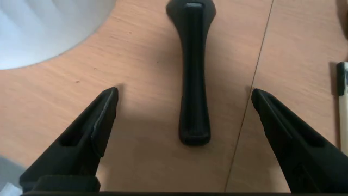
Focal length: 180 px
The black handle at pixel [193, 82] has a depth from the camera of 13.3 cm.
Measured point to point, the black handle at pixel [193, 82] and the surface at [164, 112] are 3.1 cm apart.
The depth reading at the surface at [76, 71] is 14.8 cm.
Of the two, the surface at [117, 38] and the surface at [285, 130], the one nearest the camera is the surface at [285, 130].
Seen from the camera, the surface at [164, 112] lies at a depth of 13.2 cm.
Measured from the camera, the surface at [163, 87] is 13.9 cm away.
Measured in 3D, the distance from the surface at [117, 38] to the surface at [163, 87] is 6.0 cm.
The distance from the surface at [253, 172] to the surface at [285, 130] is 5.4 cm.
